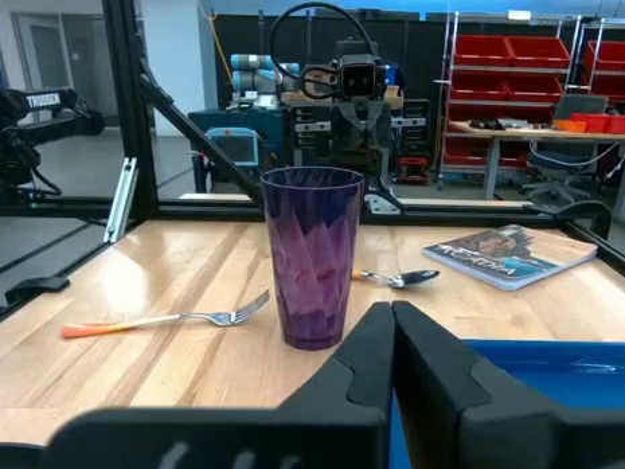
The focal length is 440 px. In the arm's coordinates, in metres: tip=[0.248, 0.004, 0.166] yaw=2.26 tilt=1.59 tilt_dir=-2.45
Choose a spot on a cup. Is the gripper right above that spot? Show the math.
Cup: at (312, 194)
Where the gripper would land: below the image
Error right in the image ≈ -0.036 m
Error up in the image ≈ 0.236 m
Image right, in the arm's axes = (cos(yaw), sin(yaw)) = (cos(2.26), sin(2.26)) = (-0.636, 0.772)
Image up, in the arm's axes = (-sin(yaw), cos(yaw)) = (-0.772, -0.636)
Move = error right * image right + error up * image up = -0.036 * (-0.636, 0.772) + 0.236 * (-0.772, -0.636) = (-0.159, -0.178) m
Goal = tip + move = (0.248, 0.004) + (-0.159, -0.178) = (0.089, -0.174) m
Distance to move = sqrt((-0.159)^2 + (-0.178)^2) = 0.239 m
Lined up (within 0.02 m)? 0.239 >= 0.02, so no
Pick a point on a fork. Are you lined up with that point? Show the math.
Fork: at (231, 317)
Where the gripper would land: below the image
Error right in the image ≈ -0.125 m
Error up in the image ≈ 0.301 m
Image right, in the arm's axes = (cos(yaw), sin(yaw)) = (cos(2.26), sin(2.26)) = (-0.636, 0.772)
Image up, in the arm's axes = (-sin(yaw), cos(yaw)) = (-0.772, -0.636)
Move = error right * image right + error up * image up = -0.125 * (-0.636, 0.772) + 0.301 * (-0.772, -0.636) = (-0.153, -0.288) m
Goal = tip + move = (0.248, 0.004) + (-0.153, -0.288) = (0.095, -0.284) m
Distance to move = sqrt((-0.153)^2 + (-0.288)^2) = 0.326 m
Lined up (within 0.02 m)? 0.326 >= 0.02, so no
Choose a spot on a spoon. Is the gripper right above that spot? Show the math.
Spoon: at (407, 280)
Where the gripper would land: below the image
Error right in the image ≈ 0.066 m
Error up in the image ≈ 0.381 m
Image right, in the arm's axes = (cos(yaw), sin(yaw)) = (cos(2.26), sin(2.26)) = (-0.636, 0.772)
Image up, in the arm's axes = (-sin(yaw), cos(yaw)) = (-0.772, -0.636)
Move = error right * image right + error up * image up = 0.066 * (-0.636, 0.772) + 0.381 * (-0.772, -0.636) = (-0.336, -0.191) m
Goal = tip + move = (0.248, 0.004) + (-0.336, -0.191) = (-0.088, -0.187) m
Distance to move = sqrt((-0.336)^2 + (-0.191)^2) = 0.386 m
Lined up (within 0.02 m)? 0.386 >= 0.02, so no
